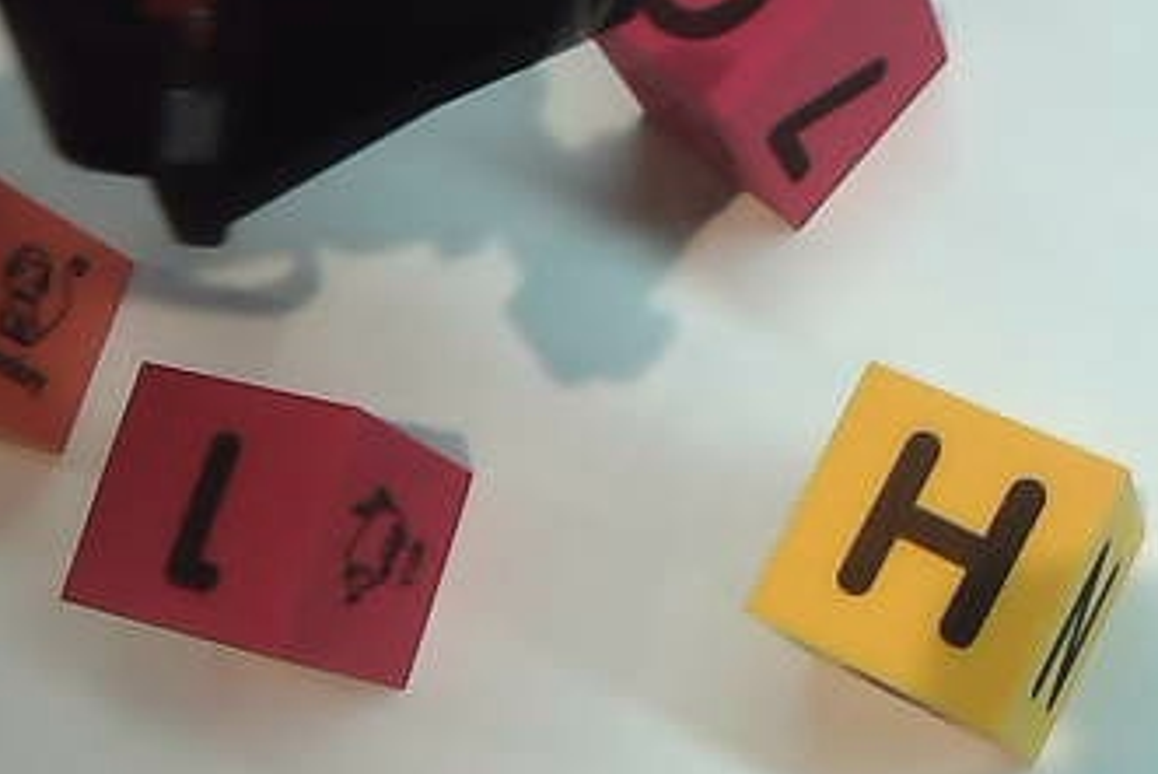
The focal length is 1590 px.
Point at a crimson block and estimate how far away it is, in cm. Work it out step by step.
Location: (267, 520)
Edge pixels: (102, 474), (443, 566)
Span in pixels = sqrt((443 - 102)**2 + (566 - 474)**2) = 353 px
Actual span ~ 6.9 cm
Depth = focal length * actual span / span in pixels = 1590 * 6.9 / 353 = 31.1 cm
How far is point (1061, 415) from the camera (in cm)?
31.9
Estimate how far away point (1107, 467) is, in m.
0.262
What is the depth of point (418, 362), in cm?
36.2
